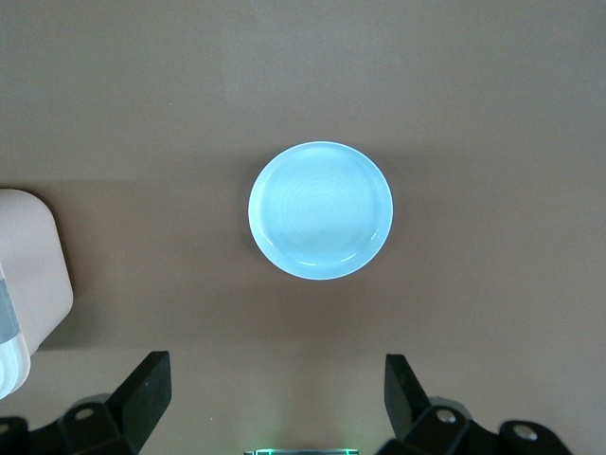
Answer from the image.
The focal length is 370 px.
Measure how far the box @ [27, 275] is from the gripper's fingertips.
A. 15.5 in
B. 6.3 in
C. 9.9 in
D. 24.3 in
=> A. 15.5 in
